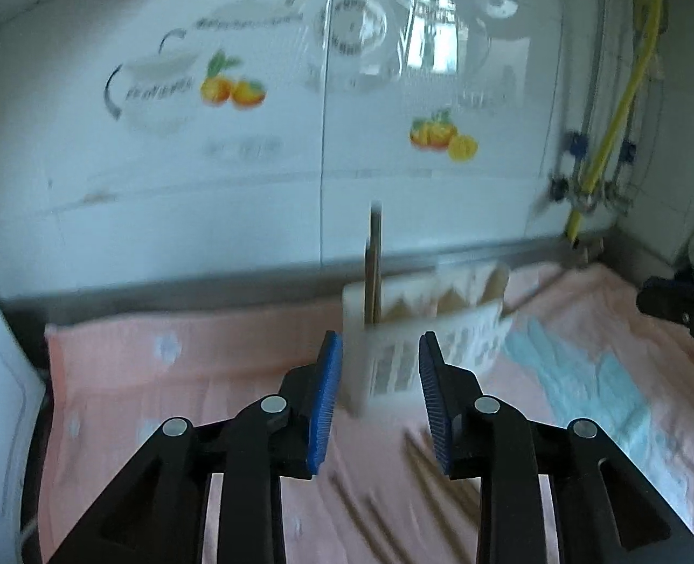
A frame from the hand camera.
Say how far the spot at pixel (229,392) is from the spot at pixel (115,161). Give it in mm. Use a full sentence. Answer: The segment joining the spot at pixel (229,392) and the spot at pixel (115,161) has a length of 289 millimetres.
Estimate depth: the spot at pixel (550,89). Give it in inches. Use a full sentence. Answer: The estimated depth of the spot at pixel (550,89) from the camera is 13.6 inches.
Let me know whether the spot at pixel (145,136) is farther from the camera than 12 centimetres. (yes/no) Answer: yes
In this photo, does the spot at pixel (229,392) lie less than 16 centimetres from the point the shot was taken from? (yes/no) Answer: no
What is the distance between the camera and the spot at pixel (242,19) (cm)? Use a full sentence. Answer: In this image, the depth of the spot at pixel (242,19) is roughly 22.9 centimetres.
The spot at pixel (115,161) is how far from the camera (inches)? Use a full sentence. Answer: From the lens, the spot at pixel (115,161) is about 10.5 inches away.
